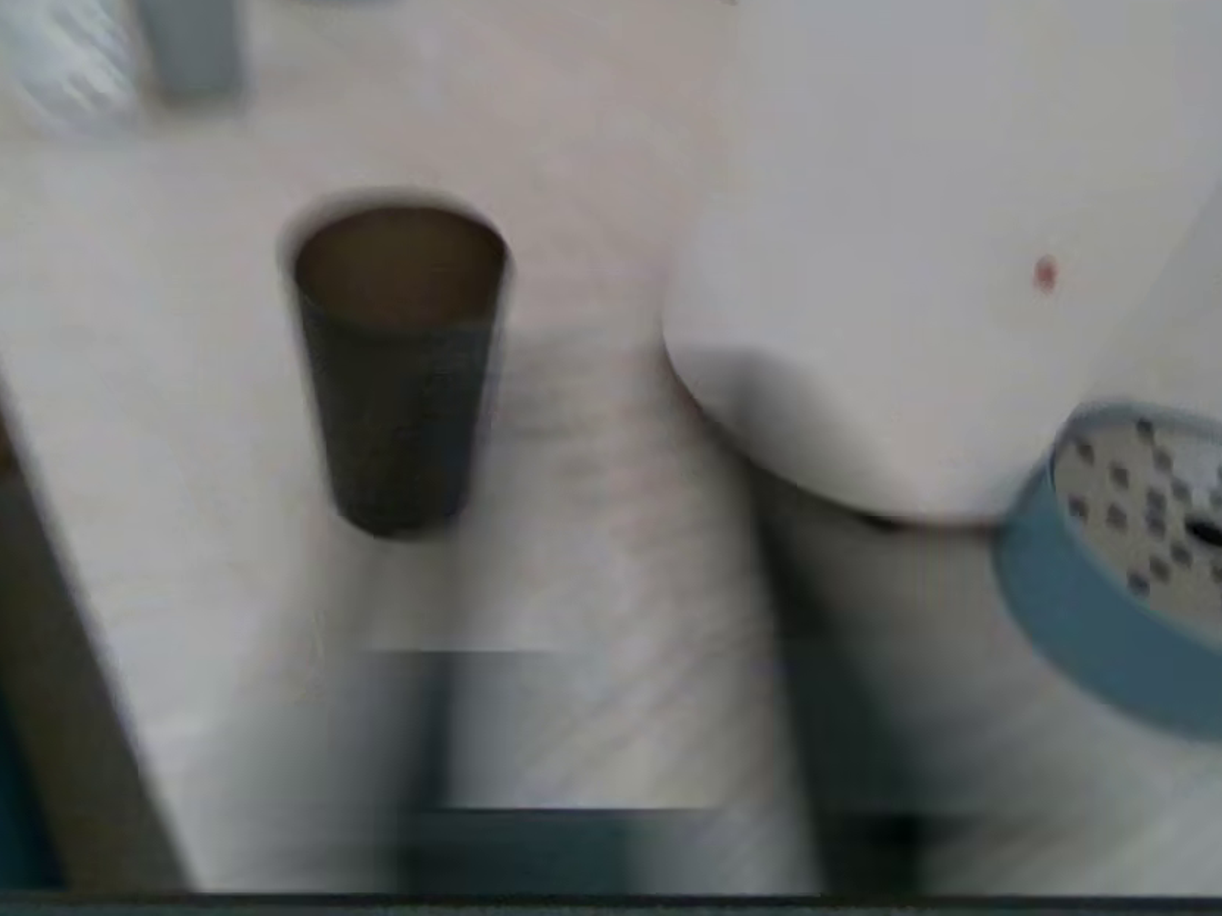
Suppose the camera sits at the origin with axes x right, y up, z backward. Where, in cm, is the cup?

-3.8, 1.0, -30.9

